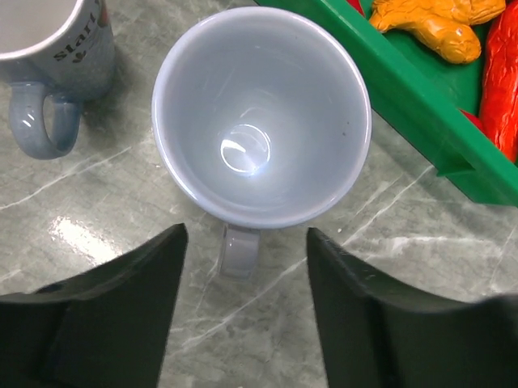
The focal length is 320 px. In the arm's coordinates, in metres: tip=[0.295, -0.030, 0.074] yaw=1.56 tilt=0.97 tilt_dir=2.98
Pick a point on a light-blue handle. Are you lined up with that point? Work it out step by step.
Light-blue handle: at (40, 145)
Going straight down, the gripper lands at: (245, 233)
Error right in the image ≈ -0.090 m
Error up in the image ≈ 0.038 m
Image right, in the arm's axes = (cos(yaw), sin(yaw)) = (cos(1.56), sin(1.56)) = (0.011, 1.000)
Image up, in the arm's axes = (-sin(yaw), cos(yaw)) = (-1.000, 0.011)
Move = error right * image right + error up * image up = -0.090 * (0.011, 1.000) + 0.038 * (-1.000, 0.011) = (-0.039, -0.090) m
Goal = tip + move = (0.295, -0.030) + (-0.039, -0.090) = (0.256, -0.120) m
Length of the move = sqrt((-0.039)^2 + (-0.090)^2) = 0.098 m
Lined up (within 0.02 m)? 0.098 >= 0.02, so no
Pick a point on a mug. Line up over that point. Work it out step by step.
Mug: at (261, 105)
Going straight down, the gripper lands at: (245, 233)
Error right in the image ≈ 0.011 m
Error up in the image ≈ 0.069 m
Image right, in the arm's axes = (cos(yaw), sin(yaw)) = (cos(1.56), sin(1.56)) = (0.011, 1.000)
Image up, in the arm's axes = (-sin(yaw), cos(yaw)) = (-1.000, 0.011)
Move = error right * image right + error up * image up = 0.011 * (0.011, 1.000) + 0.069 * (-1.000, 0.011) = (-0.069, 0.012) m
Goal = tip + move = (0.295, -0.030) + (-0.069, 0.012) = (0.226, -0.018) m
Length of the move = sqrt((-0.069)^2 + 0.012^2) = 0.070 m
Already lined up (within 0.02 m)? 0.070 >= 0.02, so no
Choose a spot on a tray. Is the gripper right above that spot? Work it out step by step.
Tray: at (418, 92)
Going straight down, the gripper lands at: (245, 233)
Error right in the image ≈ 0.094 m
Error up in the image ≈ 0.077 m
Image right, in the arm's axes = (cos(yaw), sin(yaw)) = (cos(1.56), sin(1.56)) = (0.011, 1.000)
Image up, in the arm's axes = (-sin(yaw), cos(yaw)) = (-1.000, 0.011)
Move = error right * image right + error up * image up = 0.094 * (0.011, 1.000) + 0.077 * (-1.000, 0.011) = (-0.076, 0.095) m
Goal = tip + move = (0.295, -0.030) + (-0.076, 0.095) = (0.219, 0.065) m
Length of the move = sqrt((-0.076)^2 + 0.095^2) = 0.122 m
Lined up (within 0.02 m)? 0.122 >= 0.02, so no
